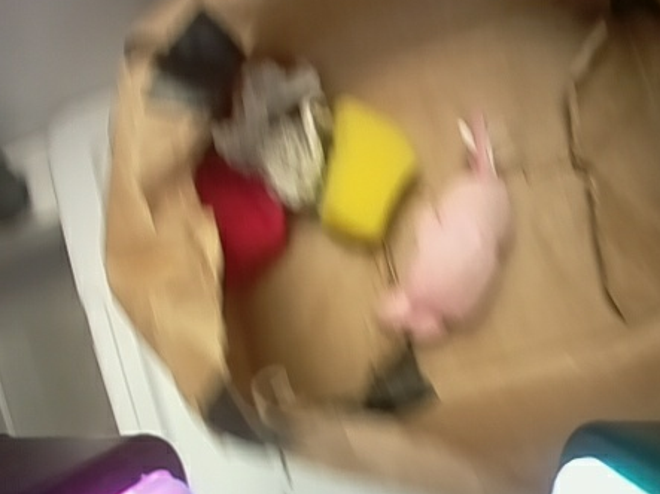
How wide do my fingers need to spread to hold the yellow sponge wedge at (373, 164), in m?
I'd put it at 0.040 m.

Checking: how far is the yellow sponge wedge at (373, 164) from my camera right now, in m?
The depth is 0.217 m.

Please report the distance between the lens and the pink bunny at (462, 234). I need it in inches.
8.1 in, roughly.

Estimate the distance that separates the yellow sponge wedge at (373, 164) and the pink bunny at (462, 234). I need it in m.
About 0.050 m apart.

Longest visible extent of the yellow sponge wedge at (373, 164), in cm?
5.8 cm.

